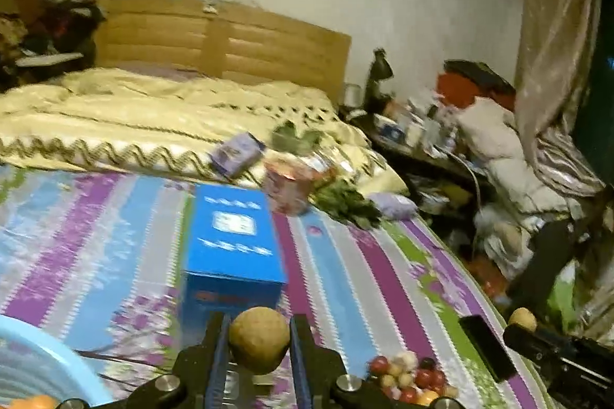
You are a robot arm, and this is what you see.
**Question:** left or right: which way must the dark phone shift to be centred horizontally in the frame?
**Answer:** left

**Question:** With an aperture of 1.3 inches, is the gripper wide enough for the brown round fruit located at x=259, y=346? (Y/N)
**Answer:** Y

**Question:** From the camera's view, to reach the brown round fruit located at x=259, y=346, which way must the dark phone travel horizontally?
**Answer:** left

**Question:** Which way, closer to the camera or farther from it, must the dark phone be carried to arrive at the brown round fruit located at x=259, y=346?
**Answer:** closer

